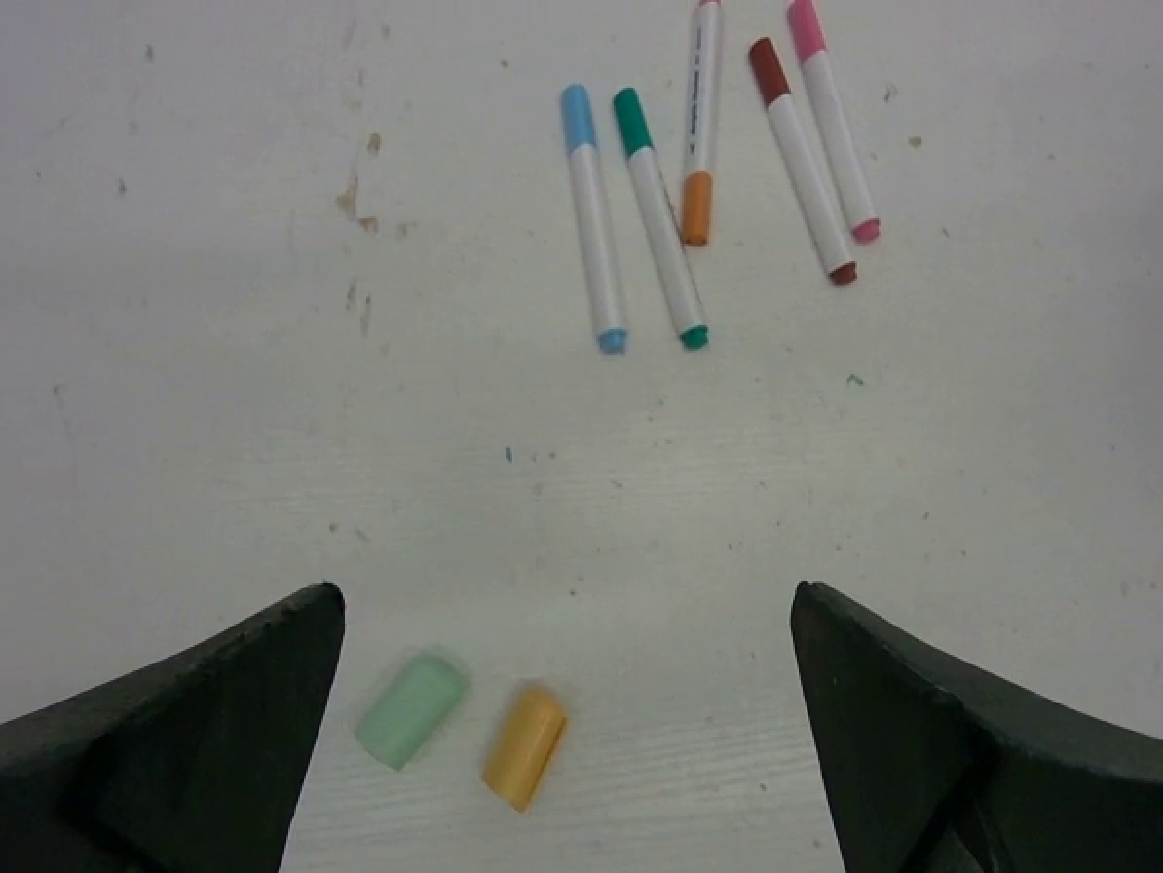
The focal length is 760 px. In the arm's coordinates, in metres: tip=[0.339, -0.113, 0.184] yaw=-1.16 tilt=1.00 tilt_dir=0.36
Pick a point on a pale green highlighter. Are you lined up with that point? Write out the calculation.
Pale green highlighter: pixel (427, 690)
Where the gripper would land, going straight down: (558, 597)
Error right in the picture ≈ -0.051 m
Error up in the picture ≈ -0.036 m
Picture right, in the arm's axes = (cos(yaw), sin(yaw)) = (cos(-1.16), sin(-1.16)) = (0.399, -0.917)
Picture up, in the arm's axes = (-sin(yaw), cos(yaw)) = (0.917, 0.399)
Move = error right * picture right + error up * picture up = -0.051 * (0.399, -0.917) + (-0.036) * (0.917, 0.399) = (-0.053, 0.032) m
Goal = tip + move = (0.339, -0.113) + (-0.053, 0.032) = (0.286, -0.081) m
Length of the move = sqrt((-0.053)^2 + 0.032^2) = 0.062 m
Lined up (within 0.02 m)? 0.062 >= 0.02, so no
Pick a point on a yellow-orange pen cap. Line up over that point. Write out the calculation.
Yellow-orange pen cap: pixel (519, 760)
Where the gripper would land, going straight down: (558, 597)
Error right in the picture ≈ -0.015 m
Error up in the picture ≈ -0.061 m
Picture right, in the arm's axes = (cos(yaw), sin(yaw)) = (cos(-1.16), sin(-1.16)) = (0.399, -0.917)
Picture up, in the arm's axes = (-sin(yaw), cos(yaw)) = (0.917, 0.399)
Move = error right * picture right + error up * picture up = -0.015 * (0.399, -0.917) + (-0.061) * (0.917, 0.399) = (-0.062, -0.011) m
Goal = tip + move = (0.339, -0.113) + (-0.062, -0.011) = (0.277, -0.124) m
Length of the move = sqrt((-0.062)^2 + (-0.011)^2) = 0.063 m
Lined up before the move (within 0.02 m)? 0.063 >= 0.02, so no
